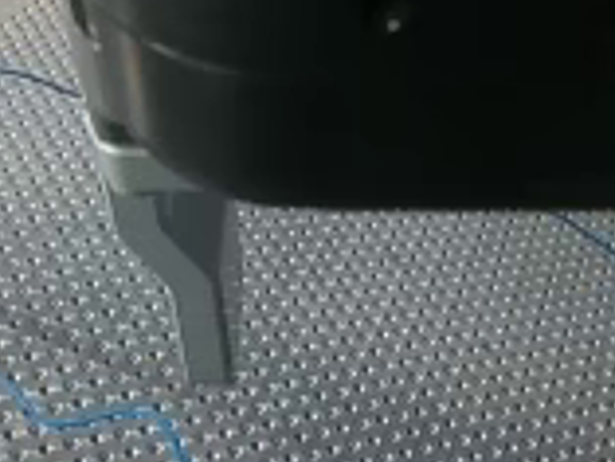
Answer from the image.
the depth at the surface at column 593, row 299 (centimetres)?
Approximately 87.4 cm.
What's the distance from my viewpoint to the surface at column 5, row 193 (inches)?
The camera is 31.8 in from the surface at column 5, row 193.
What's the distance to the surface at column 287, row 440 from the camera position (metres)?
It's roughly 0.678 m from the lens.
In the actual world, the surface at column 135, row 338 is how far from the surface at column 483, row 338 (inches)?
Best guess: 9.4 in.
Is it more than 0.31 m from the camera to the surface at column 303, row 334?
yes
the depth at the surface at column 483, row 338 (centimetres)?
Estimated at 80.1 cm.
